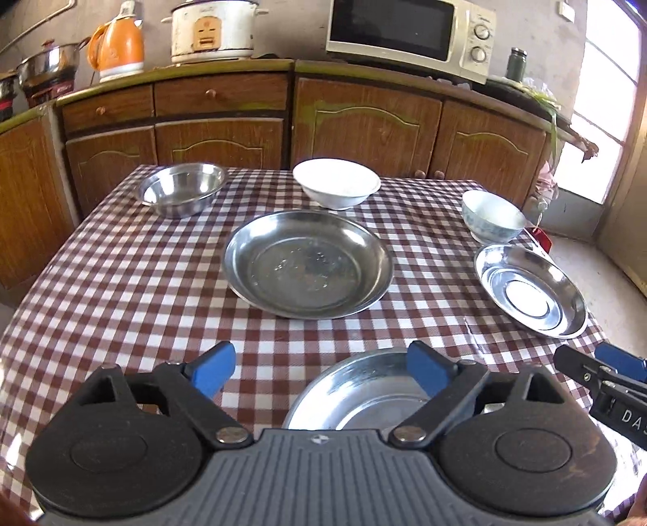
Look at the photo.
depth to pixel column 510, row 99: 0.66 m.
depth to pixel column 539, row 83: 0.79 m.
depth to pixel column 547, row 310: 0.37 m.
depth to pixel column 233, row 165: 0.76 m.
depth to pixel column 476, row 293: 0.39 m.
